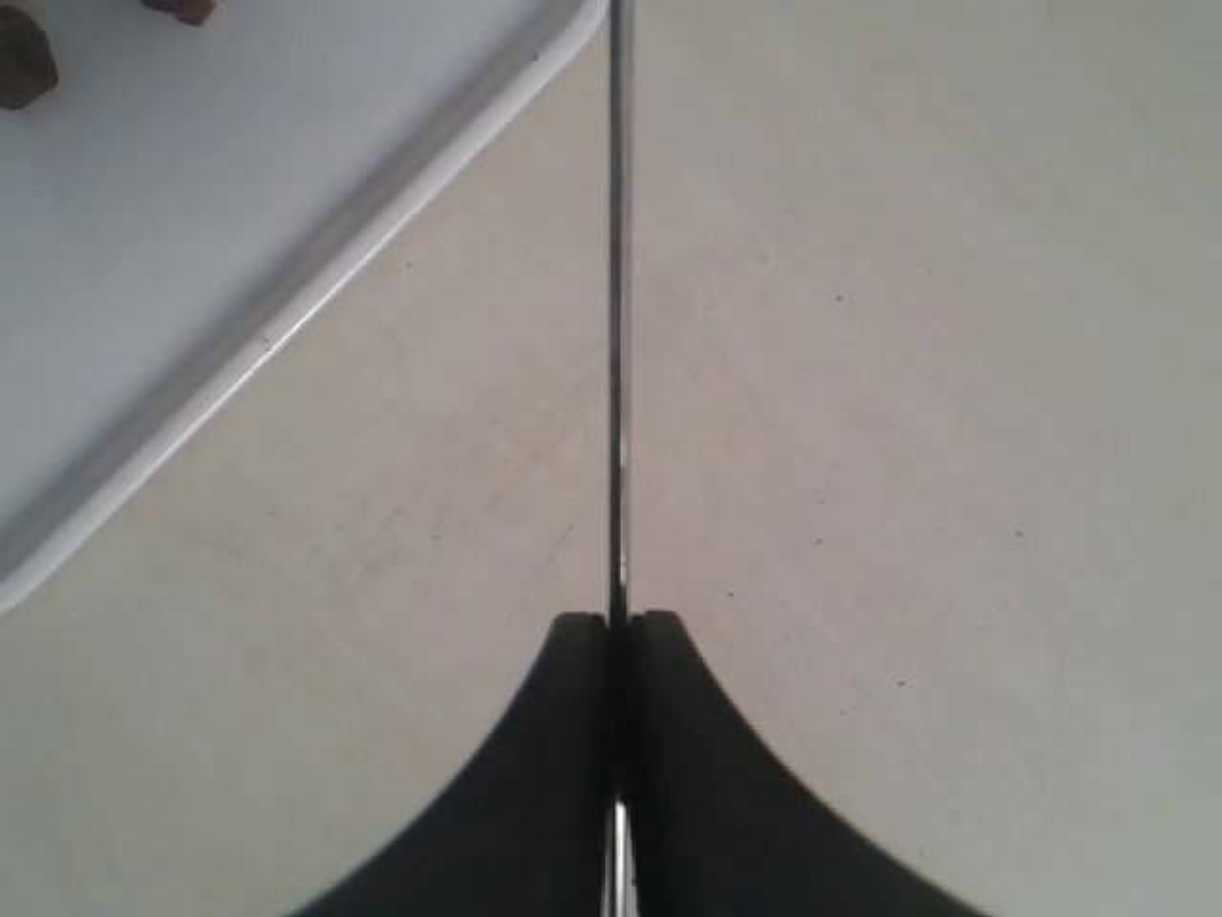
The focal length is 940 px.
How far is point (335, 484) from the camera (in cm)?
24.4
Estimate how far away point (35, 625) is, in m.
0.239
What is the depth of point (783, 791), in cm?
7.8
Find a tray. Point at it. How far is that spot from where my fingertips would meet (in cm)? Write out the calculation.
Where the fingertips would meet: pixel (619, 686), depth ≈ 12.0 cm
Tray: pixel (205, 176), depth ≈ 24.8 cm
Forward = object depth - fingertip depth = 24.8 - 12.0 = 12.8 cm
Right of the fingertips ≈ -10.7 cm
Down from the fingertips ≈ -9.8 cm
Straight-line distance = √(forward² + right² + down²) = √(12.8² + (-10.7)² + (-9.8)²) = 19.3 cm
